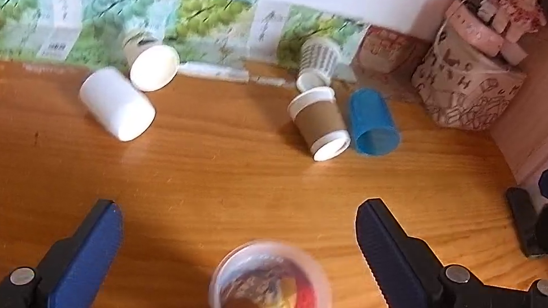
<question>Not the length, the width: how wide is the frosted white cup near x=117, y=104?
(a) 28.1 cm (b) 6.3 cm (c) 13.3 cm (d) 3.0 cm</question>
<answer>b</answer>
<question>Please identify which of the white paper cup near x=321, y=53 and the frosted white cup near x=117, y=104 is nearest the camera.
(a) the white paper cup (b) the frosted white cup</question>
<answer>b</answer>
